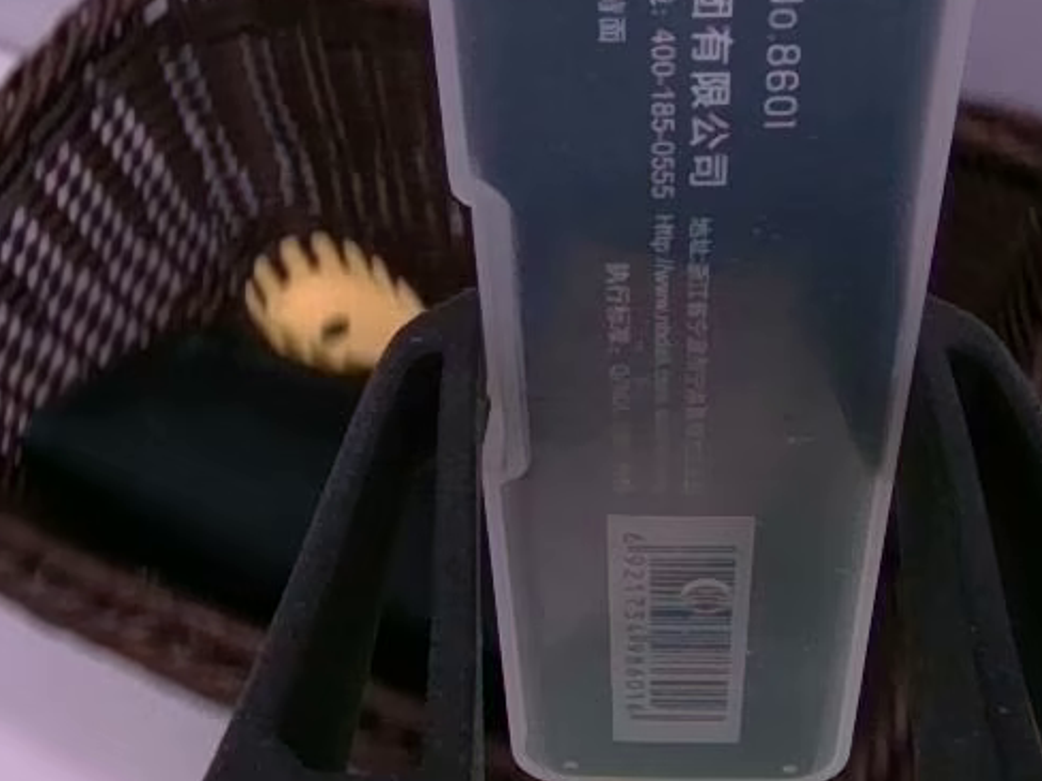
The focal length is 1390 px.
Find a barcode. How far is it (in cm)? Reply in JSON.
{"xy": [682, 558], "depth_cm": 12.0}
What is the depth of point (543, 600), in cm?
12.4
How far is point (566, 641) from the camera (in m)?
0.127
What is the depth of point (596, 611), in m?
0.125
